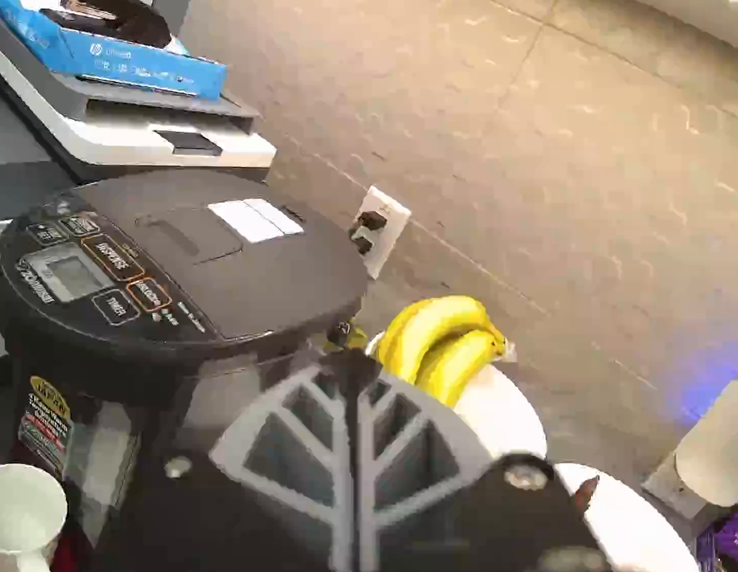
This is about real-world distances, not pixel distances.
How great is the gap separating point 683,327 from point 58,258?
1.991 ft

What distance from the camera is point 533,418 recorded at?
0.593 meters

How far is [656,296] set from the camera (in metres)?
0.556

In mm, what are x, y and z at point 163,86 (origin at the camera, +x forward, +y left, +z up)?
(551, 245, 235)

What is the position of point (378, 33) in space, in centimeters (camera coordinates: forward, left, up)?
(66.1, -1.5, 35.4)

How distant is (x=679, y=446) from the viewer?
0.535m

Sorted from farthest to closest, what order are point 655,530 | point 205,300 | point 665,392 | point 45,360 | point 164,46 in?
point 164,46, point 665,392, point 655,530, point 205,300, point 45,360

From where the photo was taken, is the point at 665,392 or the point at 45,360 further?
the point at 665,392

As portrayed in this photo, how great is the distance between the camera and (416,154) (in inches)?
26.41

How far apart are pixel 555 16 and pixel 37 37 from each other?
58.0 cm

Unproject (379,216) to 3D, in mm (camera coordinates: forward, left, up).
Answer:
(712, -17, 99)

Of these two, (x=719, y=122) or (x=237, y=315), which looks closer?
(x=237, y=315)

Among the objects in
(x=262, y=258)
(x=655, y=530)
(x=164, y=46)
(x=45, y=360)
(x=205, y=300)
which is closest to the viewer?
(x=45, y=360)

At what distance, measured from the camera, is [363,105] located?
697 mm

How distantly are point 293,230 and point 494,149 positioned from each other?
1.098 feet

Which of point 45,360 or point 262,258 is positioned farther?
point 262,258

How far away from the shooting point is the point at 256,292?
318mm

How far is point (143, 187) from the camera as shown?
36.3cm

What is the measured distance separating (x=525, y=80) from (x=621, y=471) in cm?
50.1

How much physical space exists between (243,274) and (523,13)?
1.584 feet

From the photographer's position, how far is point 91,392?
25.3 centimetres

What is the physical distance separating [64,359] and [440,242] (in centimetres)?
51.5

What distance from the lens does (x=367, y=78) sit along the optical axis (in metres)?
0.684
